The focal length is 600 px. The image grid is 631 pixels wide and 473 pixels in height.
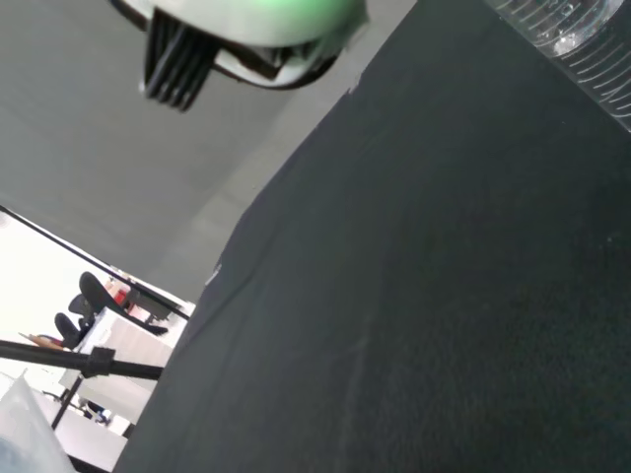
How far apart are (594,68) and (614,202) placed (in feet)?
0.251

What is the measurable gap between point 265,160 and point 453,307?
1596 millimetres

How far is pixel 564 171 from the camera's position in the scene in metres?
0.245

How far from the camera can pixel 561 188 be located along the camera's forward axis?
9.41 inches

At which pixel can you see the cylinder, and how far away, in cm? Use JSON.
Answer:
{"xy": [582, 50], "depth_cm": 14.3}

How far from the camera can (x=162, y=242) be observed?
2.111 metres

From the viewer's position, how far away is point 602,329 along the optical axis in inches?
6.97

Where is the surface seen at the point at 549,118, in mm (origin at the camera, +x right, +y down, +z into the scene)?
(108, -55, 283)

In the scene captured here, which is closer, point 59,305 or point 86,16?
point 86,16

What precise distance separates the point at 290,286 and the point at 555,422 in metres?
0.334

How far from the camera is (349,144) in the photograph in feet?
2.034

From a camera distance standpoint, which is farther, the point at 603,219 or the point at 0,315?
the point at 0,315

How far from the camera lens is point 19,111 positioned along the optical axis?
1.812 meters

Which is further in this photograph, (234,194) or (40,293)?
(40,293)

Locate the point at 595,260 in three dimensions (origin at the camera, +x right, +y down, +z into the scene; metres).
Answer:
(0.090, 0.008, 0.197)

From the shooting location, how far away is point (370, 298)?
1.105ft

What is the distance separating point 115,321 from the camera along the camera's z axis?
101.75 inches

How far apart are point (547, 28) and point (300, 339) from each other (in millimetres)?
286
